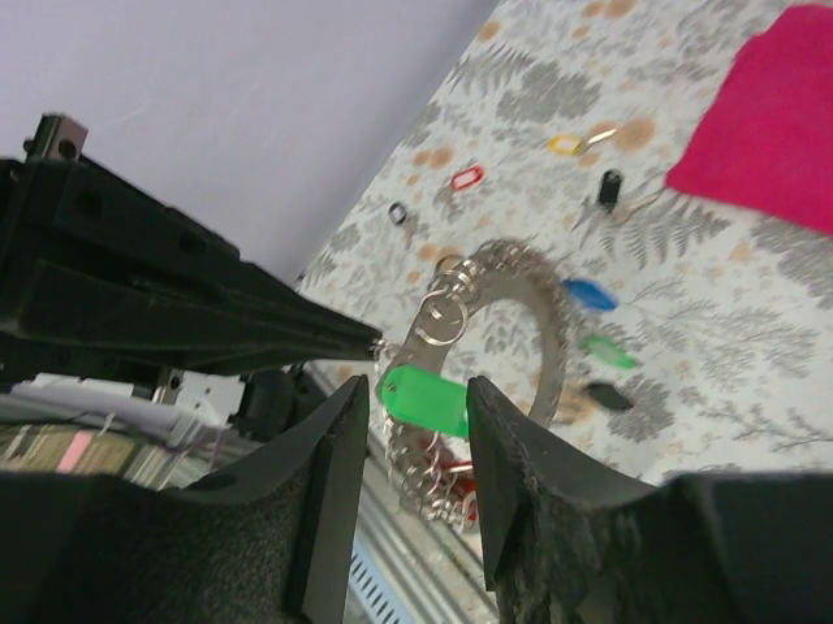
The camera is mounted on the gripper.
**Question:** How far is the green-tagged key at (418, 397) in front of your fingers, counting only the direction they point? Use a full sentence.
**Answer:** Moving straight along its axis, the tool tip reaches the level of the green-tagged key at (418, 397) after 2.7 centimeters.

